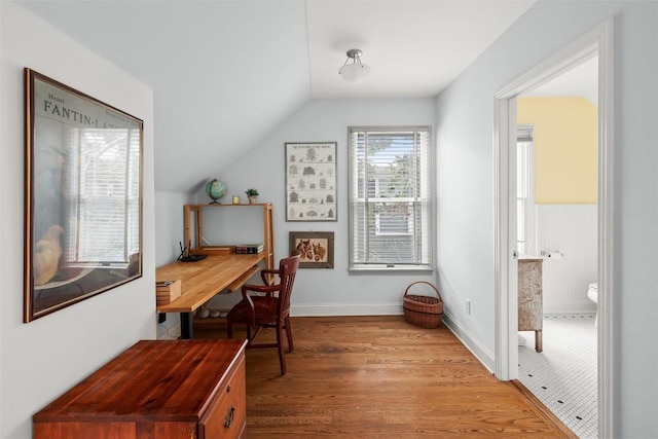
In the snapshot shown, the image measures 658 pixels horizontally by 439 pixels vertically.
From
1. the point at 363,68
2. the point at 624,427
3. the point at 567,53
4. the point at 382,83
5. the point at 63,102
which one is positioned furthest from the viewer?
the point at 382,83

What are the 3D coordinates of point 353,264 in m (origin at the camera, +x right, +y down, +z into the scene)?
(0.27, 0.51, 3.57)

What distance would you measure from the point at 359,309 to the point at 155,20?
3094mm

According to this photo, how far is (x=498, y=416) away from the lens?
74.2 inches

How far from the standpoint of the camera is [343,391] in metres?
2.14

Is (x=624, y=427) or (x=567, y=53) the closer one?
(x=624, y=427)

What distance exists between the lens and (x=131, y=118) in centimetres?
140

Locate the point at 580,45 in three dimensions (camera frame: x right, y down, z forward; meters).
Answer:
(1.20, -0.83, 1.52)

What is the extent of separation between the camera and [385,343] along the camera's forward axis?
9.34ft

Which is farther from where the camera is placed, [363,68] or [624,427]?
[363,68]

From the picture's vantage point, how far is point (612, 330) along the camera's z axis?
53.1 inches

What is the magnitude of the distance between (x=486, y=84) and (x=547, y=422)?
2.27 metres

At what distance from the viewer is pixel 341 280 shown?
3.56 meters

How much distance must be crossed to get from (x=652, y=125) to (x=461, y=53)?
5.40 feet

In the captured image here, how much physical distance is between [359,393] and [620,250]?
165 centimetres

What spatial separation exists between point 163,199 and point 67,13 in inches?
77.3

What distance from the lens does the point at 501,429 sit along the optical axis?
1.79 m

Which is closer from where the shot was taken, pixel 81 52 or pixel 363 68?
pixel 81 52

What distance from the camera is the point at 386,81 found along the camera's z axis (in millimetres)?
3039

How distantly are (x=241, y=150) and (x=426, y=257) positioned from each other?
7.73ft

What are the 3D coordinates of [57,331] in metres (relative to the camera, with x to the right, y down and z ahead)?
(-0.88, 0.36, 1.02)

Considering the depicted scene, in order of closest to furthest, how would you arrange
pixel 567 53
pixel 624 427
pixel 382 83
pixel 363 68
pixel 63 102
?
pixel 63 102 < pixel 624 427 < pixel 567 53 < pixel 363 68 < pixel 382 83

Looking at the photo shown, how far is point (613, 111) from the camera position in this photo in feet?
4.36
